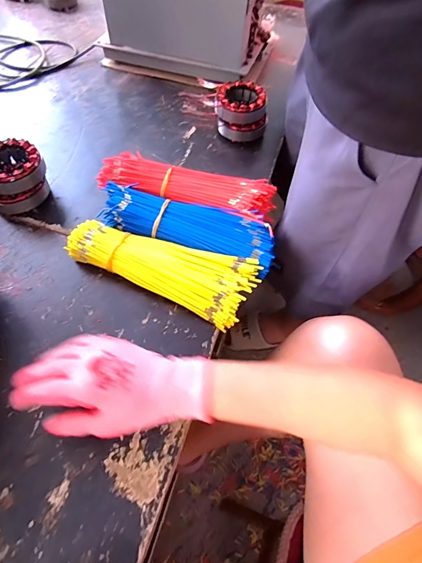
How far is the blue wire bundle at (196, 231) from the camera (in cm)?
48.1
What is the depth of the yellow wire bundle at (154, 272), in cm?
44.8
